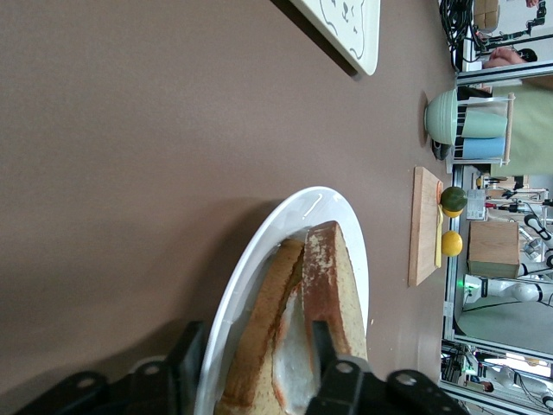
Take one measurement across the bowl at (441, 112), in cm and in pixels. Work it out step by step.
True span ≈ 10.3 cm
Edges: (439, 142), (441, 94)
Apparent span = √((441 - 439)² + (142 - 94)²) = 48 px
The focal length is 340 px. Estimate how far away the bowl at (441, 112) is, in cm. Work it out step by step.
Distance = focal length × true span / apparent span = 340 × 10.3 / 48 = 73.0 cm
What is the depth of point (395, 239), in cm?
54.7
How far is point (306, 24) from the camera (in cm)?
26.1
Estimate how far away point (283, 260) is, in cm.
20.5
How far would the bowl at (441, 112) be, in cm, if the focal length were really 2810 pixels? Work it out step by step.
Distance = focal length × true span / apparent span = 2810 × 10.3 / 48 = 603.0 cm
